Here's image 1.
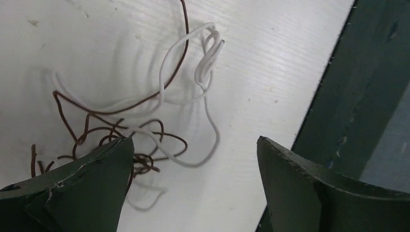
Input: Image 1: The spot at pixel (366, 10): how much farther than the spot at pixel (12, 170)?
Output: The spot at pixel (366, 10) sits 6.8 centimeters further back.
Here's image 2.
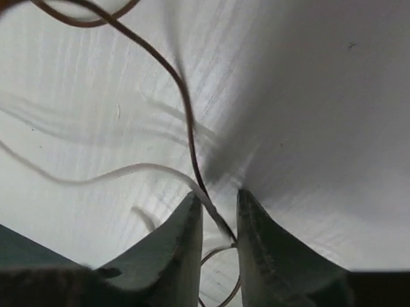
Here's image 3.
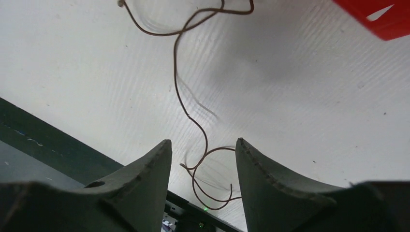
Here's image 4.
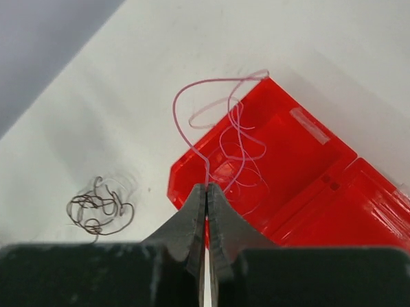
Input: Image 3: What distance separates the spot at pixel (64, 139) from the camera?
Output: 31.1 centimeters or so.
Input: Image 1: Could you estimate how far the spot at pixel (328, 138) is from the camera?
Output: Somewhere near 27.1 centimeters.
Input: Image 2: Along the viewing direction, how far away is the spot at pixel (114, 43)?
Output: About 11.7 centimeters.
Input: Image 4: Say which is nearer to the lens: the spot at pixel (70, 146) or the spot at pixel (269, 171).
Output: Going with the spot at pixel (269, 171).
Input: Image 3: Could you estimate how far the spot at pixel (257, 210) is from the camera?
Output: It's 9.1 centimeters away.
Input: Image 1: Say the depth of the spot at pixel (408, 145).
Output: I'd estimate 34.1 centimeters.
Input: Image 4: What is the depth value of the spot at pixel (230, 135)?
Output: Around 33.3 centimeters.
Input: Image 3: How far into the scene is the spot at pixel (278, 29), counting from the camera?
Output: I'd say 14.0 centimeters.
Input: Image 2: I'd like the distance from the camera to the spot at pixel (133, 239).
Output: It's 21.2 centimeters away.
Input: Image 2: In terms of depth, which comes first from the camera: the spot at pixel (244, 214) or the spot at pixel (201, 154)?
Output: Looks like the spot at pixel (244, 214).
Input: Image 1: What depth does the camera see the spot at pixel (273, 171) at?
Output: The depth is 12.0 centimeters.
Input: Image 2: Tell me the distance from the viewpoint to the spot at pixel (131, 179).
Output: Roughly 16.9 centimeters.
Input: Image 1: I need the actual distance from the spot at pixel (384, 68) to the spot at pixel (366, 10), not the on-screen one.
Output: They're about 7.4 centimeters apart.
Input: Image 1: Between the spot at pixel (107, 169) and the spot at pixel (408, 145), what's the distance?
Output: roughly 39.8 centimeters
